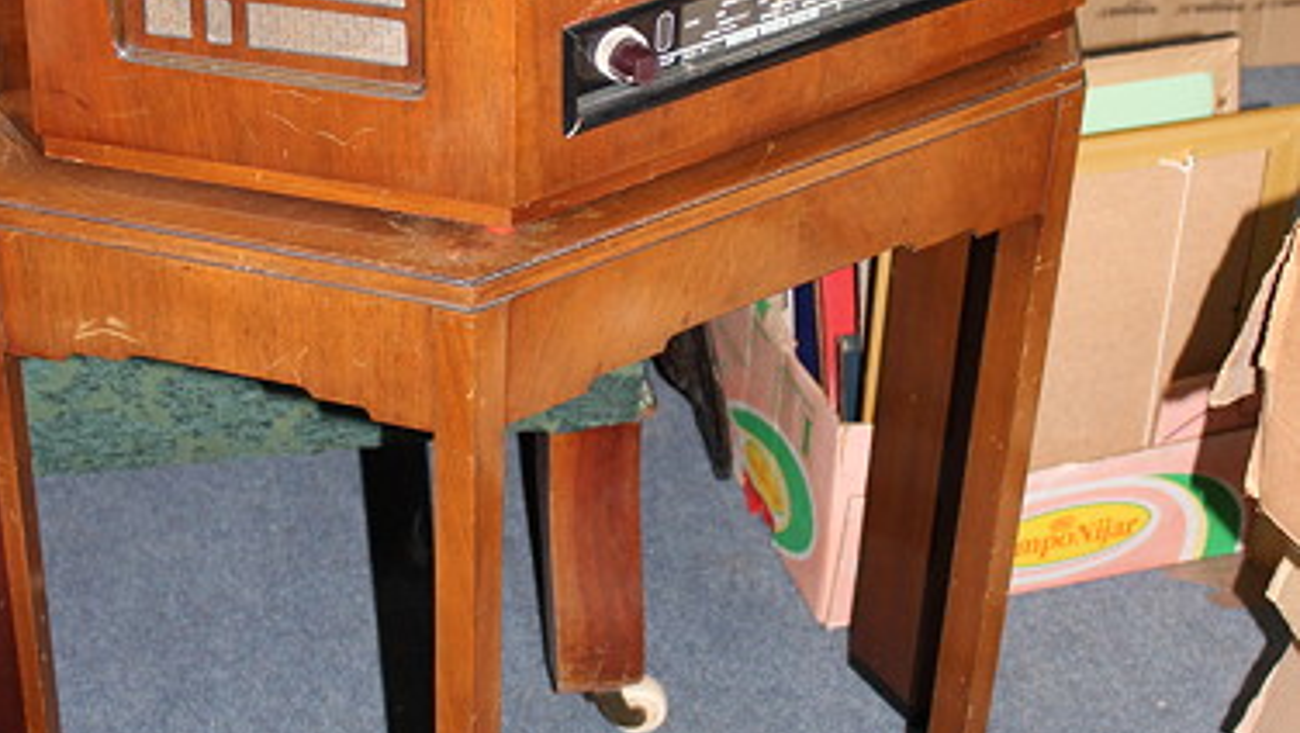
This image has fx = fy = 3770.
Between the wooden stand and the cardboard box at x=1059, y=499, the one more in the foreground is the wooden stand.
